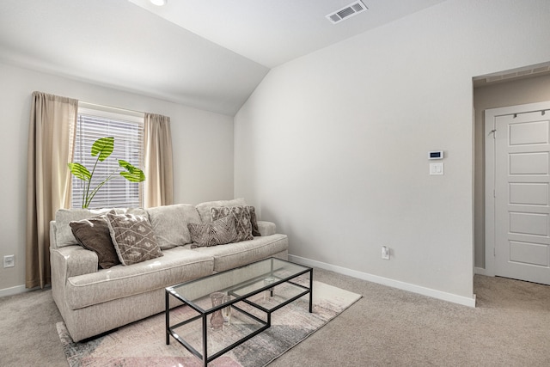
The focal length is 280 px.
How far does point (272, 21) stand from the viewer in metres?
3.00

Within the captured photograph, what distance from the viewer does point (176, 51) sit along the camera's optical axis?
3.31 metres

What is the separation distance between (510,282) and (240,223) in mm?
3265

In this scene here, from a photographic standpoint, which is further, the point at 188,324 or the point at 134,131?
the point at 134,131

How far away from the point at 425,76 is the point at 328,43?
1.29 m

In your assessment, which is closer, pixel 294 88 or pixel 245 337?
pixel 245 337

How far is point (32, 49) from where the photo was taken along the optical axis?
275cm

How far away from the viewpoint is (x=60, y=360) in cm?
184

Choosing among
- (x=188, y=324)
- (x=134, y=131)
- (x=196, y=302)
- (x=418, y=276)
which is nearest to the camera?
(x=196, y=302)

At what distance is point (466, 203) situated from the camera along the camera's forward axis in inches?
105

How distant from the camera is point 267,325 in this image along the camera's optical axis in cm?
210

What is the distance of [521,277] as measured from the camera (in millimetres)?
3309

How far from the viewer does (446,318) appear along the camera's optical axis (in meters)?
2.41

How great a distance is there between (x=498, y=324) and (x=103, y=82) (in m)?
4.73

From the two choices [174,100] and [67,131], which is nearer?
[67,131]

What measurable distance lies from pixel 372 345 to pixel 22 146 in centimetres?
381

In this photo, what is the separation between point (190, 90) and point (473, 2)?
340 centimetres

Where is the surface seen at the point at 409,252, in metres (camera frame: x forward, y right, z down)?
(3.01, 1.45, 0.74)

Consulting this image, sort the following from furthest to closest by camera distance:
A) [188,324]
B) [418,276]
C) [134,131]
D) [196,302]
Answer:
[134,131], [418,276], [188,324], [196,302]

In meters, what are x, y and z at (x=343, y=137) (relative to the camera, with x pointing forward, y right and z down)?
(3.49, 0.85, -0.57)

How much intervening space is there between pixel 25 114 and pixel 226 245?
2.53 meters

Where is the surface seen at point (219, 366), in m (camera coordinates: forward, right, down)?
(1.77, -0.35, 1.16)

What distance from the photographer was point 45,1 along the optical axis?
7.89 feet
